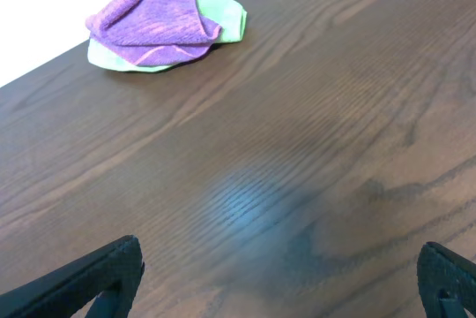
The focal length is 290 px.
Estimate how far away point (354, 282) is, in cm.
18.5
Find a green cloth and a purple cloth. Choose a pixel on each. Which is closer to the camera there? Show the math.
Green cloth: pixel (102, 58), depth ≈ 40.2 cm
Purple cloth: pixel (158, 32), depth ≈ 34.4 cm
Compare the depths: 34.4 < 40.2
Closer: purple cloth
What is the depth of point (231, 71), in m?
0.347
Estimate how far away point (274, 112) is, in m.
0.290
